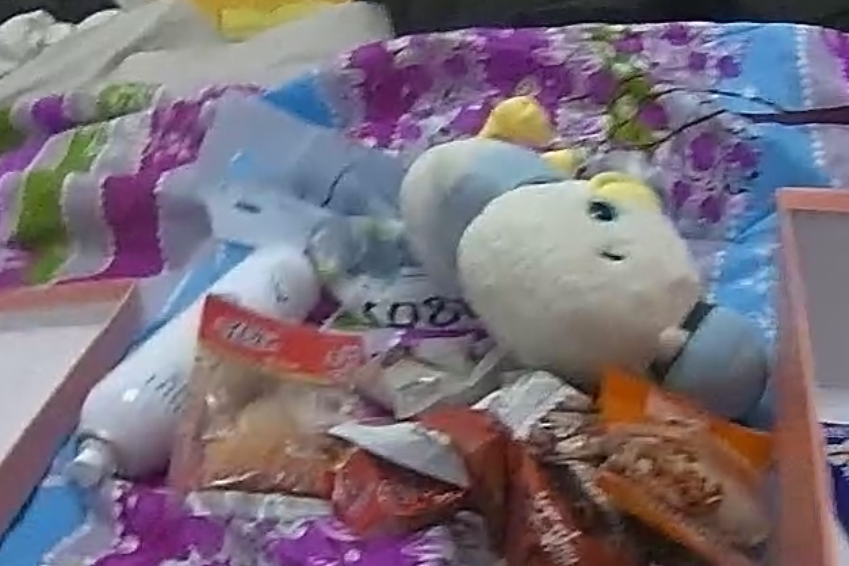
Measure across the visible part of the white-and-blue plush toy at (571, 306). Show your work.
Actual size ≈ 11.0 cm
Endpoints: (518, 359), (665, 215)
Size in pixels = √((665 − 518)² + (359 − 215)²) = 206 px
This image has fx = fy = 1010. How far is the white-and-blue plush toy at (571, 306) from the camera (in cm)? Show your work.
Distance = focal length × actual size ÷ size in pixels = 1010 × 11.0 ÷ 206 = 53.9 cm
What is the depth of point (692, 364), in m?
0.501
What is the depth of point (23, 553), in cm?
48.4
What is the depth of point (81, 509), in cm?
51.7
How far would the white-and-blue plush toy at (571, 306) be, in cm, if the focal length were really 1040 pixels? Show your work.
Distance = focal length × actual size ÷ size in pixels = 1040 × 11.0 ÷ 206 = 55.5 cm
